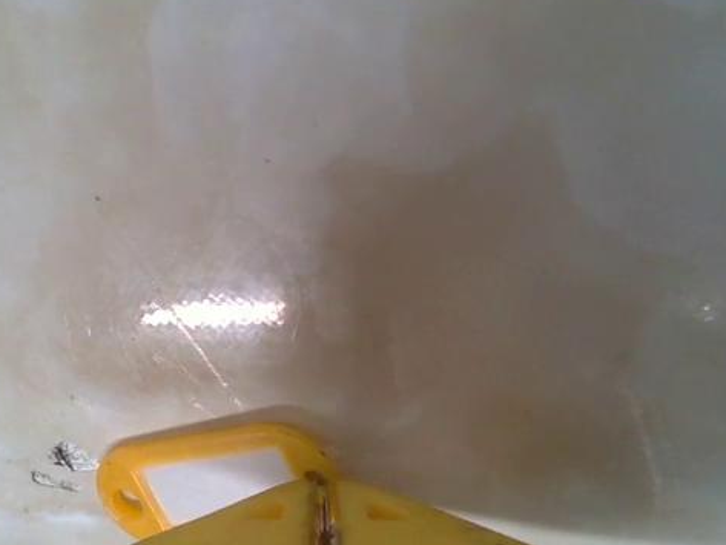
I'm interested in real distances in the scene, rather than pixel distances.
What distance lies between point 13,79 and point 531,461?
9.2 centimetres

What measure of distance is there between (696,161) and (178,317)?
0.235 ft

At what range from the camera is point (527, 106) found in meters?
0.070

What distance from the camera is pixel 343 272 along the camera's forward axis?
0.272 feet

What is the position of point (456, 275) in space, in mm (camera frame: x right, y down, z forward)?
(12, 0, 80)

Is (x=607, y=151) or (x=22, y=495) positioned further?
(x=22, y=495)

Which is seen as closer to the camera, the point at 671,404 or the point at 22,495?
the point at 671,404

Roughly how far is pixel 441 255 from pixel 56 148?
0.056 meters

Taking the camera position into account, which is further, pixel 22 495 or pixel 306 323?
pixel 22 495

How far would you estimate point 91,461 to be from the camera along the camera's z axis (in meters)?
0.108

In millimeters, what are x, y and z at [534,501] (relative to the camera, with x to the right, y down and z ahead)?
(26, 35, 92)

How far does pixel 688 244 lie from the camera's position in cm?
7.3

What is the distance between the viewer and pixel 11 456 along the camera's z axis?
11.2 centimetres

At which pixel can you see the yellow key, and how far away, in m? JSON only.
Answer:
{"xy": [201, 479], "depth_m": 0.102}

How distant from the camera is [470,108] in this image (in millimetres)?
71

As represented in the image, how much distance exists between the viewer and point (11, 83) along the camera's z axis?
0.264 ft

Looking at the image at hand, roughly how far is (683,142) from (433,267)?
0.104ft

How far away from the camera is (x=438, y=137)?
0.073 m
